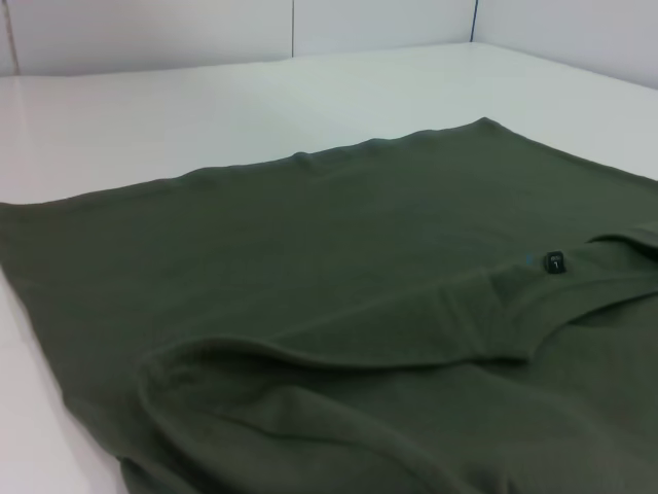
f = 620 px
Point column 632, row 48 has a depth from the camera of 35 inches.
The distance from the camera to point column 200, row 116 is 26 inches.
The distance between the lens and the shirt at column 339, row 310 is 14 inches.
